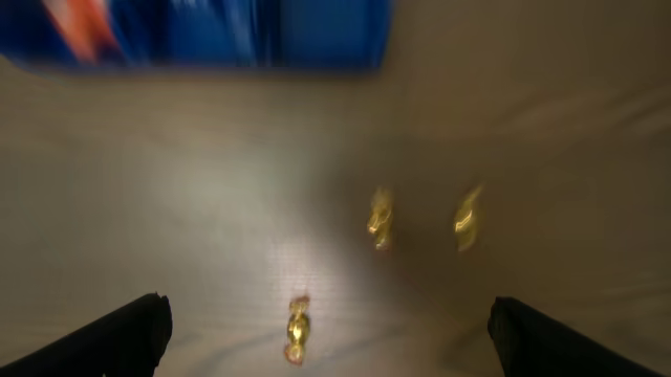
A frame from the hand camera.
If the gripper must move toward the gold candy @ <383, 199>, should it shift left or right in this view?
right
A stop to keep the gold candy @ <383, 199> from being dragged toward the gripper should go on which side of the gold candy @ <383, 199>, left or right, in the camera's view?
left
